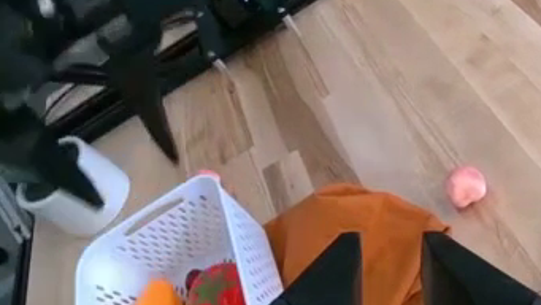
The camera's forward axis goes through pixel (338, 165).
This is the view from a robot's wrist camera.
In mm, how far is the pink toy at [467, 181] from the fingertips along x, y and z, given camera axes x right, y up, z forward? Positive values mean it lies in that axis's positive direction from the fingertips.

(84, 4, 300)

